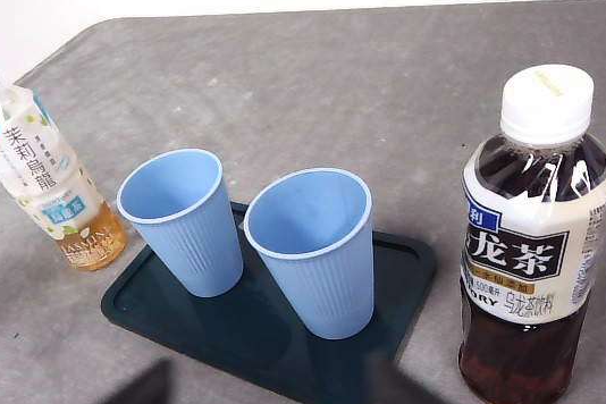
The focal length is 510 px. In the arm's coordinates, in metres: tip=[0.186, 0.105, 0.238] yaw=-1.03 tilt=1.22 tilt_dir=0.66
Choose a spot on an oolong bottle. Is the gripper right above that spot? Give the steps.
Oolong bottle: pixel (532, 240)
Going straight down, the gripper lands: below the image
Offset right in the image ~ 0.092 m
Offset up in the image ~ 0.087 m
Image right, in the arm's axes = (cos(yaw), sin(yaw)) = (cos(-1.03), sin(-1.03)) = (0.515, -0.857)
Image up, in the arm's axes = (-sin(yaw), cos(yaw)) = (0.857, 0.515)
Move = offset right * image right + offset up * image up = 0.092 * (0.515, -0.857) + 0.087 * (0.857, 0.515) = (0.122, -0.034) m
New position = tip + move = (0.186, 0.105) + (0.122, -0.034) = (0.308, 0.071) m
Length of the move = sqrt(0.122**2 + (-0.034)**2) = 0.127 m
Lined up (within 0.02 m)? 0.127 >= 0.02, so no
